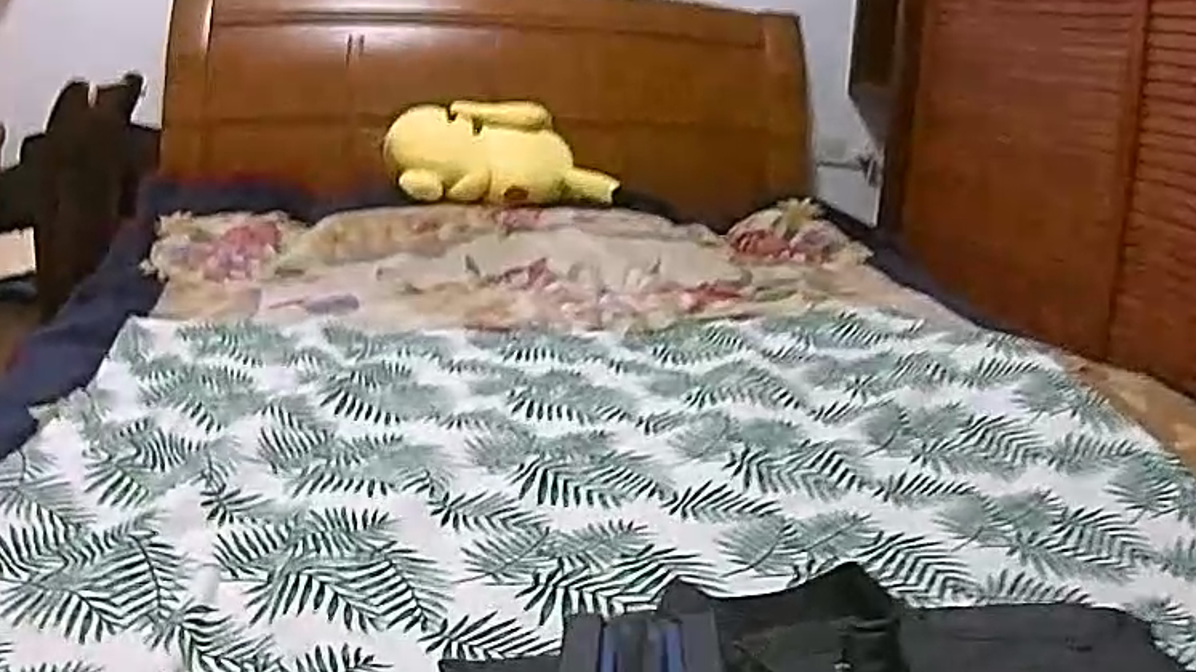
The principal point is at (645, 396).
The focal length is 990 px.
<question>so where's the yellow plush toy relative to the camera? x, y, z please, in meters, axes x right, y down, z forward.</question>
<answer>(-0.296, -0.459, 1.911)</answer>
